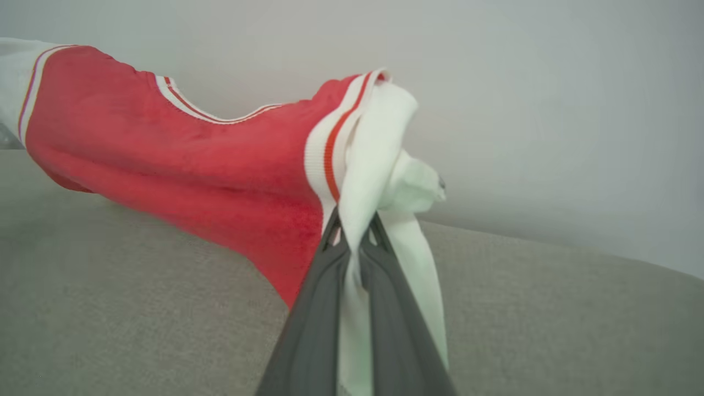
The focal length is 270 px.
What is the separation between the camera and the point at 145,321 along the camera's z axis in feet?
0.658

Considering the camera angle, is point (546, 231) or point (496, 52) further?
point (546, 231)

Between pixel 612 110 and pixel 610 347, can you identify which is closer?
pixel 610 347

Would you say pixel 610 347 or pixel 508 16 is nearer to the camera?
pixel 610 347

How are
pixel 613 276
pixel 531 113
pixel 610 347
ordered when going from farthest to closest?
pixel 531 113 → pixel 613 276 → pixel 610 347

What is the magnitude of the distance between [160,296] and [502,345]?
0.891 ft

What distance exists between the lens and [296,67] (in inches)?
12.70

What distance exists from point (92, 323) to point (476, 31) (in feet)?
1.392

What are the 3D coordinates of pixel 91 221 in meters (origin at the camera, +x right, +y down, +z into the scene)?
(-0.284, 0.029, 0.282)

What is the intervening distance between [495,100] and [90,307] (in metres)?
0.438

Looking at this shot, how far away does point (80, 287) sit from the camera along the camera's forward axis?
0.725ft

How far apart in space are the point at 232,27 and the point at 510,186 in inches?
16.21

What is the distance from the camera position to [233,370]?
177mm

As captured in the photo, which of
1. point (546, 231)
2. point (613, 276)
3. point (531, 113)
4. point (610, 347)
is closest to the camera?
point (610, 347)

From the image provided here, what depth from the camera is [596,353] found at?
7.39 inches

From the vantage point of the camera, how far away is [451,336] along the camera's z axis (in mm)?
194

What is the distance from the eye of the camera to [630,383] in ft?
0.565

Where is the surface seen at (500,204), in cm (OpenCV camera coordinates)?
(22.5, 1.4, 39.9)

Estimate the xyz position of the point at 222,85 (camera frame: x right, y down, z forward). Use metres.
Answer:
(-0.173, -0.148, 0.359)

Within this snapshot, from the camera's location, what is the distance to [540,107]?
29.4 cm

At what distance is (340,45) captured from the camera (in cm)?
29.5

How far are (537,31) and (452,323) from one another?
279mm

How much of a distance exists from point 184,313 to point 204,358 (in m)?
0.042
